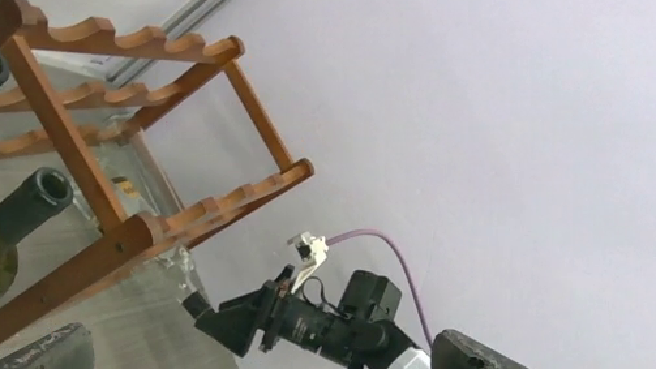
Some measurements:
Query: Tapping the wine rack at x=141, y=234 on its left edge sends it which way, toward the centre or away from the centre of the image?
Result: toward the centre
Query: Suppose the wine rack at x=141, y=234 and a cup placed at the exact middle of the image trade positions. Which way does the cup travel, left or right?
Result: left
